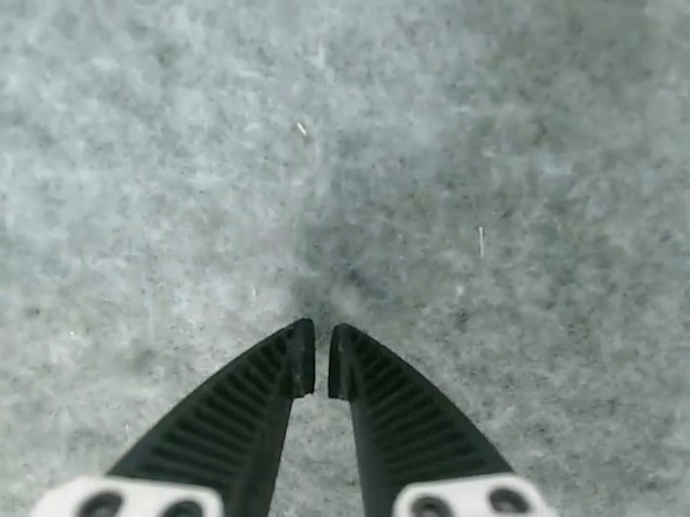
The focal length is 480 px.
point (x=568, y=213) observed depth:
0.120 m
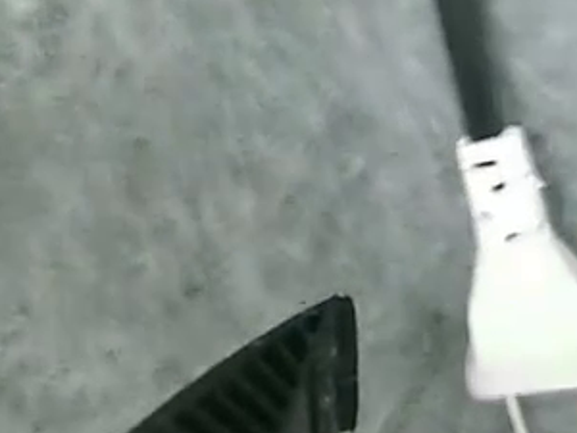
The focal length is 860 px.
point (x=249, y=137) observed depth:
0.135 m
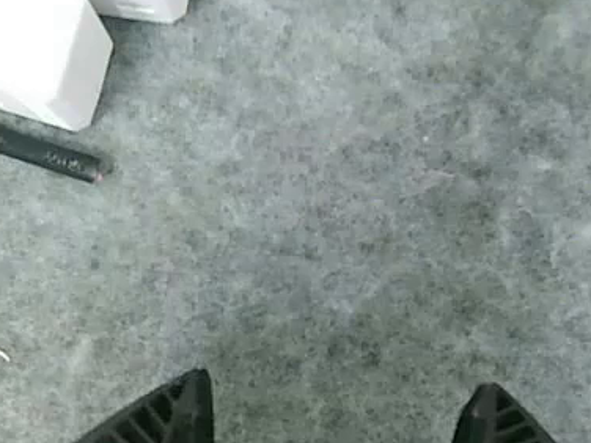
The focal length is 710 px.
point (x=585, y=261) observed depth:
0.143 m
